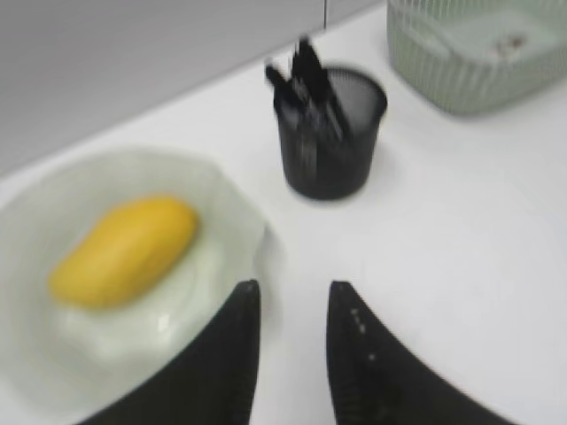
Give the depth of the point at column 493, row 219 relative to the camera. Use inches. about 13.9 inches
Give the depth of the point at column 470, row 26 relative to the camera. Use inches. about 18.8 inches
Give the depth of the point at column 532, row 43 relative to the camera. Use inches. about 17.5 inches
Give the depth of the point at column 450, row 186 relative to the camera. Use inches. about 14.6 inches
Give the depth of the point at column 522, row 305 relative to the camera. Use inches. about 12.6 inches
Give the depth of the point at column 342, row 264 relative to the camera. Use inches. about 13.5 inches
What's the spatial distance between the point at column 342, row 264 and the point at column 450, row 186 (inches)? about 4.6 inches
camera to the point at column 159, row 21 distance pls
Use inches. about 16.0 inches
